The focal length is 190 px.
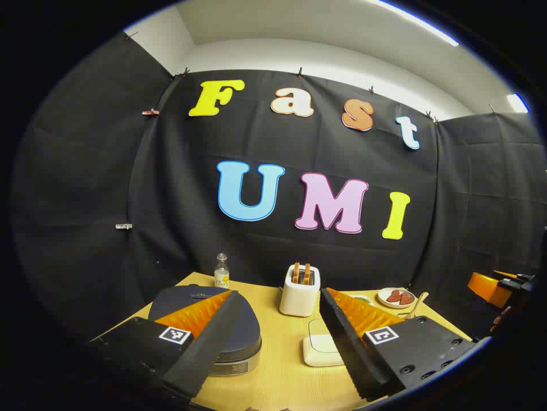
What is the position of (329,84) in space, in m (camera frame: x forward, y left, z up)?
(0.800, -0.316, 0.806)

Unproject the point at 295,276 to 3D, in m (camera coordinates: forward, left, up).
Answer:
(0.596, -0.076, -0.285)

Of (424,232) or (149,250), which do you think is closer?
(424,232)

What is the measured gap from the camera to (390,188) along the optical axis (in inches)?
29.69

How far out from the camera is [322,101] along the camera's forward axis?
2.648 ft

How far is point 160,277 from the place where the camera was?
2.674 feet

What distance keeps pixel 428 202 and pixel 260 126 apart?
102.9cm

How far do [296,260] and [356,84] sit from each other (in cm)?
123.2

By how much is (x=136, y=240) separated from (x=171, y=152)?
0.59 meters

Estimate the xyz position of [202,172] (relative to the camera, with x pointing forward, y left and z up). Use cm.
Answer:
(86.3, 36.1, 19.3)

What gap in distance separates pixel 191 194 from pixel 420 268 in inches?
51.98

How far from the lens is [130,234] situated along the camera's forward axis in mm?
772

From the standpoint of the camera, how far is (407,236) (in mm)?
735

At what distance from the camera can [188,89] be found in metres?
0.85

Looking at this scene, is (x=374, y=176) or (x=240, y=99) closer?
(x=374, y=176)

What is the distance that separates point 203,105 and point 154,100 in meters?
0.38

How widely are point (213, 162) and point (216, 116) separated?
315 millimetres

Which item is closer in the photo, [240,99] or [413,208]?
[413,208]

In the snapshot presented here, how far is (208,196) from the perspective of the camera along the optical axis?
85.6cm

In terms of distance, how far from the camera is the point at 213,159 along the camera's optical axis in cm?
86.4

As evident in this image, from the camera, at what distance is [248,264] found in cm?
83.4
